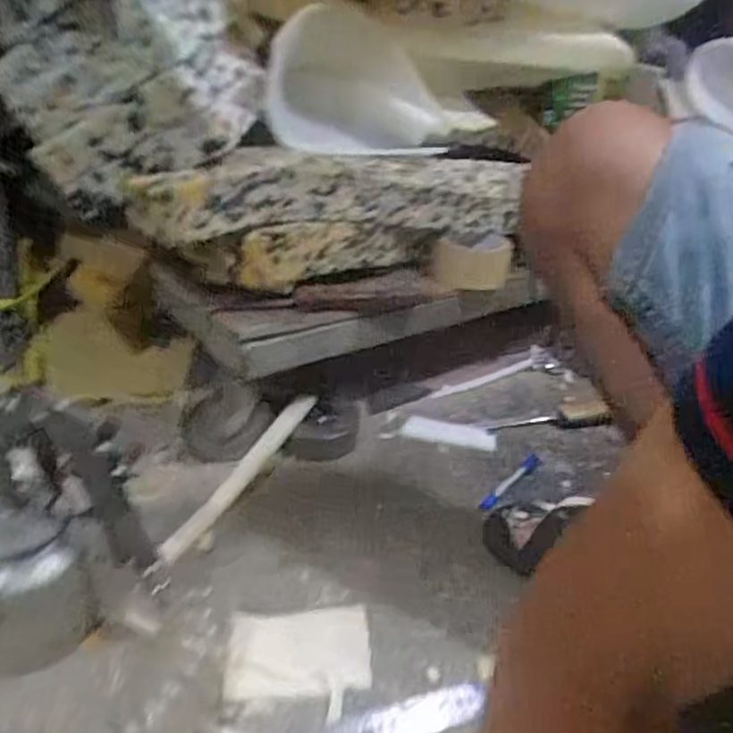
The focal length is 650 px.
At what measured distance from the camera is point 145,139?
645 millimetres

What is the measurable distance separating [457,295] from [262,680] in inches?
19.38

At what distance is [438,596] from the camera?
0.622 meters

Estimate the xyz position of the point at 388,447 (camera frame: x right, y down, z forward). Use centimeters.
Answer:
(2.7, 10.1, 81.0)

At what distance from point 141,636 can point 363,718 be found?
0.197 metres

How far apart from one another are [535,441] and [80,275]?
1.996 ft

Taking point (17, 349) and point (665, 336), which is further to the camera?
point (17, 349)

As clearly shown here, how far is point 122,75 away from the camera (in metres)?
0.624

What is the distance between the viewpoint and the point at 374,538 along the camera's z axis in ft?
2.244

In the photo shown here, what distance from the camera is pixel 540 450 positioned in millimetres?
844

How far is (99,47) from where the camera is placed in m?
0.607

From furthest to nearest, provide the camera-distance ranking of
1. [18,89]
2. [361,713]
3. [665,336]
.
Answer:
[18,89], [361,713], [665,336]

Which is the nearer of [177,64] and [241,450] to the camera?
[177,64]

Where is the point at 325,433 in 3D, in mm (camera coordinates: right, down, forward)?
(-50, 83, 797)

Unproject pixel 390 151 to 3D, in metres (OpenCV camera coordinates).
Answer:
(0.029, -0.267, 0.808)

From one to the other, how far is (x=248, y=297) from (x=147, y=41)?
0.249 metres

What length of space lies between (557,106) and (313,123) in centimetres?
68.1

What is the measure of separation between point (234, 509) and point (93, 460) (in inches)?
9.17

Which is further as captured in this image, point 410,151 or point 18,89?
point 410,151

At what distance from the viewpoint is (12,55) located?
63.4 cm

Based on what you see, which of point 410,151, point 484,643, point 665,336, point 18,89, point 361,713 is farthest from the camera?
point 410,151

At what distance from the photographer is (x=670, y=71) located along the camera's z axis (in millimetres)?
1521

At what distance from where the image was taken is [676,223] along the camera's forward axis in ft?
1.352
